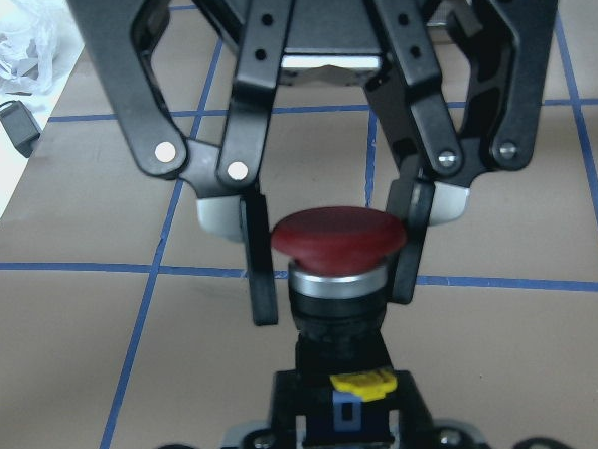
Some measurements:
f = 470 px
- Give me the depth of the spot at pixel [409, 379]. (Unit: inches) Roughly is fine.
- 6 inches
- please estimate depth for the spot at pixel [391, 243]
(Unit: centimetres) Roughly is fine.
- 13 centimetres
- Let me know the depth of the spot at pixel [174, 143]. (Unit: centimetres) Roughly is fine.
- 12 centimetres
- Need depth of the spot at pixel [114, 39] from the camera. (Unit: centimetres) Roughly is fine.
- 12 centimetres
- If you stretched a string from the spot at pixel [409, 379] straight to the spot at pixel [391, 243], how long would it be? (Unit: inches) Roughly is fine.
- 2 inches
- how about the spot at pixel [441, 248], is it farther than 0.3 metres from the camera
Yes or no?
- yes
